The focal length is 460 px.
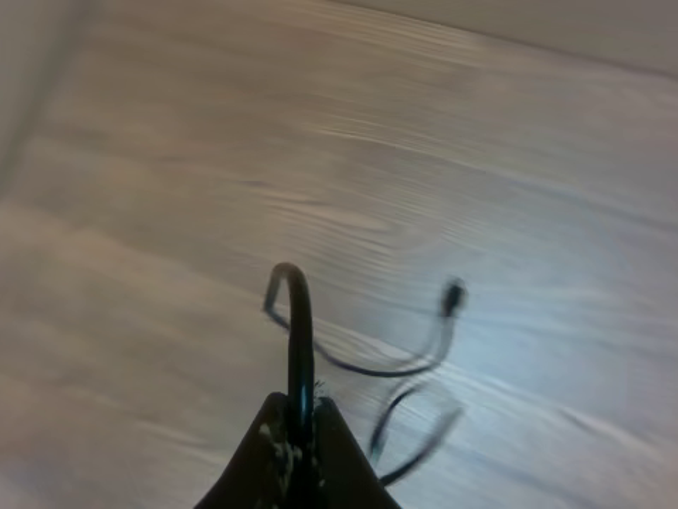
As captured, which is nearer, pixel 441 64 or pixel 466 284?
pixel 466 284

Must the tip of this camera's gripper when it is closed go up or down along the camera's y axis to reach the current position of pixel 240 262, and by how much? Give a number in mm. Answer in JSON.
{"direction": "up", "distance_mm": 25}

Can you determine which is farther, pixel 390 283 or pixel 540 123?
pixel 540 123

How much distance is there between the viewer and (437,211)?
1.685 ft

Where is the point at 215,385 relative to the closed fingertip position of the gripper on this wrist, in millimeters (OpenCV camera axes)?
(-124, 105, 386)

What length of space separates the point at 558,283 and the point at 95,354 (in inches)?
19.91

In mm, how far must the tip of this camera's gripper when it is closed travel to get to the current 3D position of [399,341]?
399

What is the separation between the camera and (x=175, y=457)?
0.466 meters

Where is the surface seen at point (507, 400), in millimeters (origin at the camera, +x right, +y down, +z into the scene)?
(167, 145, 466)

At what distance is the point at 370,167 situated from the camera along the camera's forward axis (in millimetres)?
529

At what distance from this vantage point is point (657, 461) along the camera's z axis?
0.449 meters

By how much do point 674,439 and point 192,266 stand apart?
0.512 m

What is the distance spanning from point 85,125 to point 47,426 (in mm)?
362

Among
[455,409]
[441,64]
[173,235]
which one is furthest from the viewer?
[441,64]

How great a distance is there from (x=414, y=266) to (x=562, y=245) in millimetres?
156

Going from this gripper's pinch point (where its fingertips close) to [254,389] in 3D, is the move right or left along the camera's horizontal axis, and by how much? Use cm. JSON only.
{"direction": "left", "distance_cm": 8.1}

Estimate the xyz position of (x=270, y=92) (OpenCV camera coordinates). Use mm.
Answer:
(-84, -198, 557)

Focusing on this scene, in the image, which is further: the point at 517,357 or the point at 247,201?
the point at 247,201

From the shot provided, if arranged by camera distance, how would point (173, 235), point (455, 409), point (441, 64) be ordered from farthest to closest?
point (441, 64), point (173, 235), point (455, 409)

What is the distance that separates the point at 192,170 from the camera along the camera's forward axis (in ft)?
1.765

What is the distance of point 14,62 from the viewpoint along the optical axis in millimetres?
536

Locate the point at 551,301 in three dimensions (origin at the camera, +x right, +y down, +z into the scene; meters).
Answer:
(0.217, 0.049, 0.486)

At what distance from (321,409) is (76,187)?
56.8 centimetres

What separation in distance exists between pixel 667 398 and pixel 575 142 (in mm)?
276

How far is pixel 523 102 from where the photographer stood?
0.538m

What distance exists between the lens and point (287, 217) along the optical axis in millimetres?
520

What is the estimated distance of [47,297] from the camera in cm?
51.0
